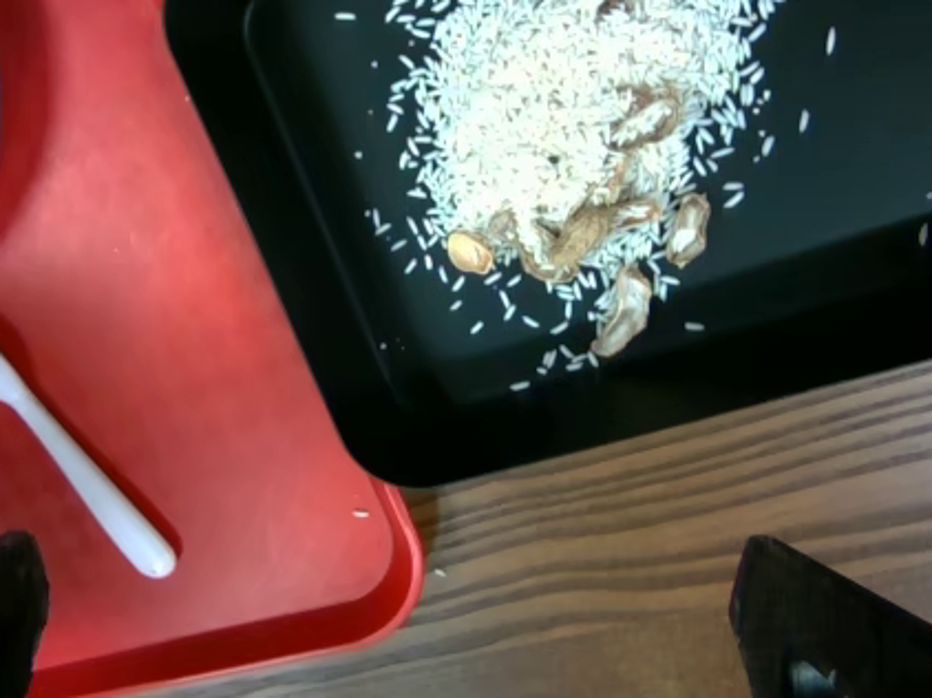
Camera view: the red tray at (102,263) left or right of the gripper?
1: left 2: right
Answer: 1
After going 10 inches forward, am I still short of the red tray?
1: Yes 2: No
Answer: 2
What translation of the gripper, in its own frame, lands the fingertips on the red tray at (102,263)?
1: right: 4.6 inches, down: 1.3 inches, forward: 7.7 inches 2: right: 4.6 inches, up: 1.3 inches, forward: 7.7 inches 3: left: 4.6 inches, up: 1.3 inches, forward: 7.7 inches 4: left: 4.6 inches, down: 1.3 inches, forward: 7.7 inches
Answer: 4
